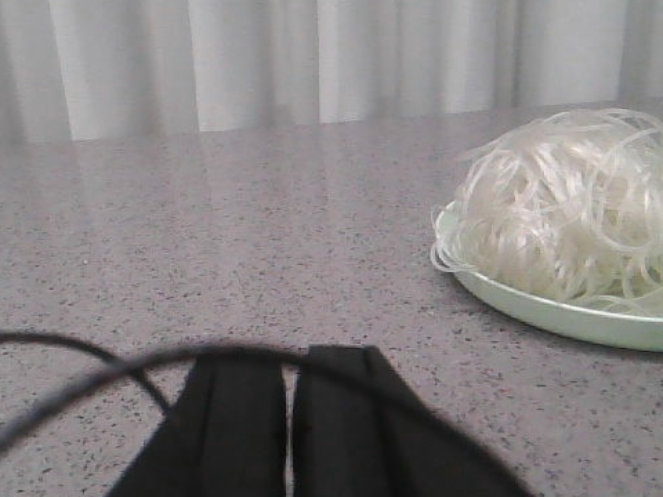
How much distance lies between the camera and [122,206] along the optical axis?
19.26 inches

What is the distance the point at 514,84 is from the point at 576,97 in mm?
62

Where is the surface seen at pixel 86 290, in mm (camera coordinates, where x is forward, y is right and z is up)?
(365, -134, -23)

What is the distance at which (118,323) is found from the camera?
0.327m

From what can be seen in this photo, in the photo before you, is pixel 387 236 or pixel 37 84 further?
pixel 37 84

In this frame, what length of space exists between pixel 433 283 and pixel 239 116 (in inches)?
16.16

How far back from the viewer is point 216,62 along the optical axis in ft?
2.205

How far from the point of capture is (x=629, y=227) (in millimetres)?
283

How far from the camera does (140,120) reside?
2.334ft

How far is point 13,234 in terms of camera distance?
45.2 centimetres

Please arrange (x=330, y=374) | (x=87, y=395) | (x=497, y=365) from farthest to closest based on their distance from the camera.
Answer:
1. (x=497, y=365)
2. (x=87, y=395)
3. (x=330, y=374)

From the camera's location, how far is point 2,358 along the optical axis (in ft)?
0.996

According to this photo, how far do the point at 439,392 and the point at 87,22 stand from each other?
0.551m

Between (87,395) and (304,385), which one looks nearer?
(304,385)

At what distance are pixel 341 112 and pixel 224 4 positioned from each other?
15.7 centimetres

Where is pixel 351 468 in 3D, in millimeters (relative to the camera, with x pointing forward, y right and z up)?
(86, 2, -27)

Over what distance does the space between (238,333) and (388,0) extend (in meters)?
0.479

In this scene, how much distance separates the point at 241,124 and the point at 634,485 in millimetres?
557

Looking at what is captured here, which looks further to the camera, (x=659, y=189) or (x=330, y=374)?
(x=659, y=189)

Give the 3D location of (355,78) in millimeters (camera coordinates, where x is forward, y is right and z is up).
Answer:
(691, 24, 174)

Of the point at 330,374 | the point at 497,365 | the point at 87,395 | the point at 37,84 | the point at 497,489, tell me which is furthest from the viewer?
the point at 37,84

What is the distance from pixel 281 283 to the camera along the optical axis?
35.9cm

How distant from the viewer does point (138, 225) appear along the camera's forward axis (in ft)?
1.481
